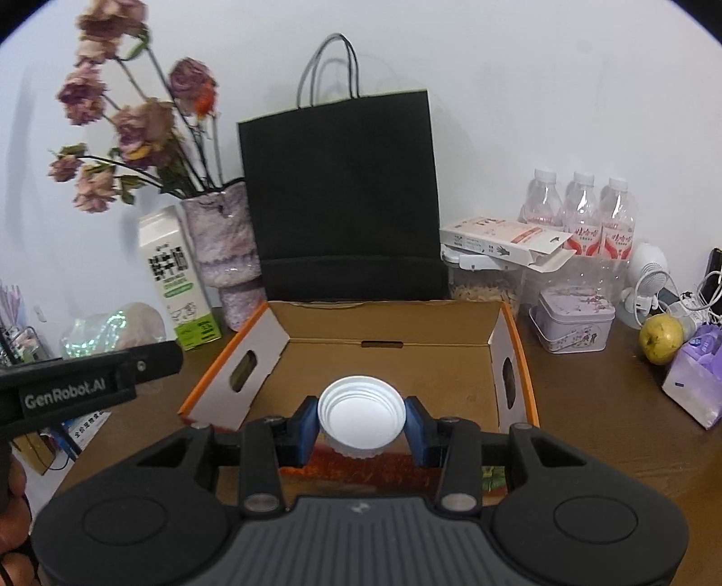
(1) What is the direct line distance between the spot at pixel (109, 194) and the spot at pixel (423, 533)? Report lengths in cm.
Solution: 51.7 cm
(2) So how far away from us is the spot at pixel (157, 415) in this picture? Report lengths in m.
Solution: 0.390 m
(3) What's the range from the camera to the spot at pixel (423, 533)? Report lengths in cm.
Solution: 4.8 cm
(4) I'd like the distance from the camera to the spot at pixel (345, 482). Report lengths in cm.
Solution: 28.4 cm
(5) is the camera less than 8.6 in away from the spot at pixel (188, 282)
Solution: no
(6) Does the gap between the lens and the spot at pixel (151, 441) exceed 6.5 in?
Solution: yes
